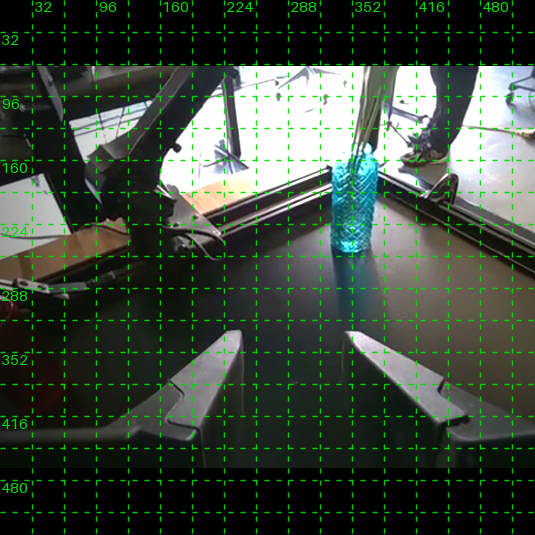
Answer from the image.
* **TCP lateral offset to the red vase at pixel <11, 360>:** left: 22.7 centimeters
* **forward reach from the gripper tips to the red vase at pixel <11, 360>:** 19.7 centimeters
